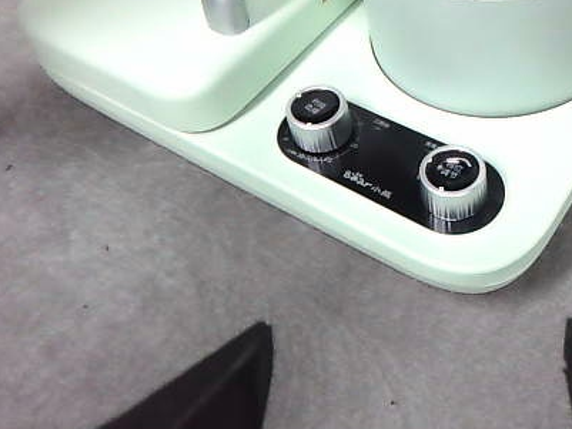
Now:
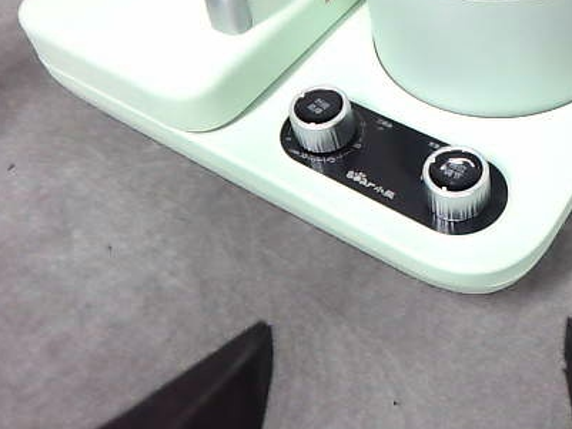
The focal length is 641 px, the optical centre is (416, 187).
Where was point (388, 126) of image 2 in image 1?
[385, 125]
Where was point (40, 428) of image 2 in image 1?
[38, 428]
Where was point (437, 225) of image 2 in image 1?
[434, 225]
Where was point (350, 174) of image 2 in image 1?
[347, 174]
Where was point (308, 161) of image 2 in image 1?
[305, 161]
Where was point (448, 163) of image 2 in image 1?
[445, 162]
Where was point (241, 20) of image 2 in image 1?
[238, 20]
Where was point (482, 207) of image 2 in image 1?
[479, 206]
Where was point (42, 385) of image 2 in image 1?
[39, 386]
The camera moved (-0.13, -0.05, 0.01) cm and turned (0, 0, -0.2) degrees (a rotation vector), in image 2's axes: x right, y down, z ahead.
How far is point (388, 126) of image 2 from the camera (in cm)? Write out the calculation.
Same point in image 1: (385, 125)
Lens distortion: small
Without the rotation = (385, 125) rotated by (0, 0, 0.2) degrees = (385, 125)
Shift in x = 385 - 388 = -3 px, too small to triangulate
Estimated depth: about 35.6 cm
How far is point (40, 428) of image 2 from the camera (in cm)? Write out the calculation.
Same point in image 1: (38, 428)
Lens distortion: small
Without the rotation = (38, 428) rotated by (0, 0, 0.2) degrees = (37, 427)
Shift in x = 37 - 40 = -3 px, too small to triangulate
Estimated depth: about 32.7 cm
